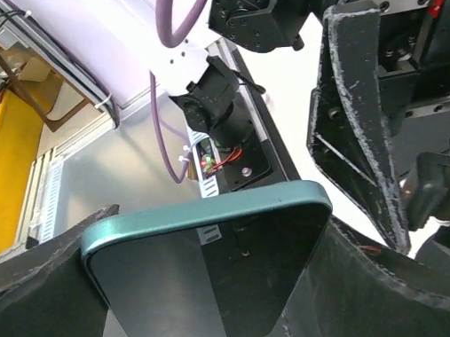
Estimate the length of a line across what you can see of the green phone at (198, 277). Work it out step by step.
Real size ≈ 6.8 cm
Edge pixels: (102, 297), (310, 255)
Size in the image = √((310 - 102)² + (297 - 255)²) = 212 px
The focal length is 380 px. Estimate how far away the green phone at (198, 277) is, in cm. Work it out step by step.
Distance from the camera = focal length · real size / size in the image = 380 · 6.8 / 212 = 12.2 cm
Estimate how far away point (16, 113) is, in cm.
268.1
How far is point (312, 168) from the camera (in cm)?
50.1
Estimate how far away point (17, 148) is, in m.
2.562
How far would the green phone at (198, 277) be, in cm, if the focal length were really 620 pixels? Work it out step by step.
Distance from the camera = focal length · real size / size in the image = 620 · 6.8 / 212 = 19.9 cm
